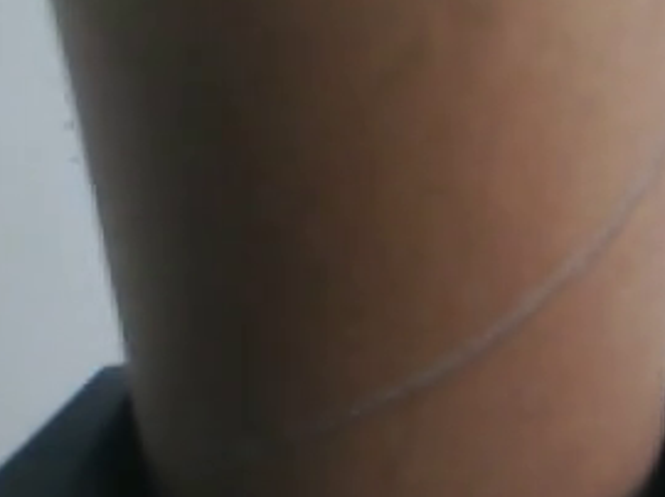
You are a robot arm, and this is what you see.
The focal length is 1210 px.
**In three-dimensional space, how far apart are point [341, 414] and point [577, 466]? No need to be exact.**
2 cm

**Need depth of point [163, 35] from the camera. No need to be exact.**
8 cm

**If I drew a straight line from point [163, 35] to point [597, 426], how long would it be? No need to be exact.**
5 cm

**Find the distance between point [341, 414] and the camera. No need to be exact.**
9 cm

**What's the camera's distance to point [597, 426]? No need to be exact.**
10 cm

